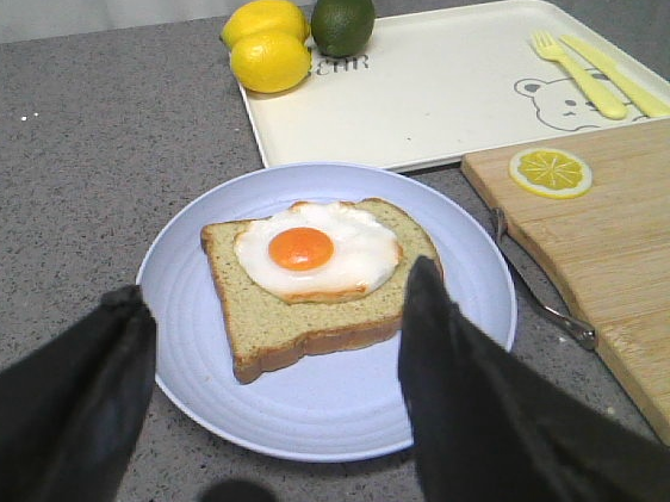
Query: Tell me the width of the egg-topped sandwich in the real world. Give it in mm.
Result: approximately 137 millimeters
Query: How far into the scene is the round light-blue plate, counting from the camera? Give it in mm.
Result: approximately 321 millimeters
